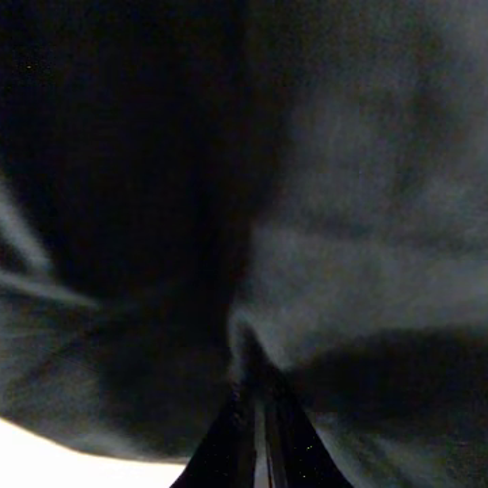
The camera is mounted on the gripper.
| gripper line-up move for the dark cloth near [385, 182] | right: 1 in, up: 2 in |
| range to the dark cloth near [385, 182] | 3 in |
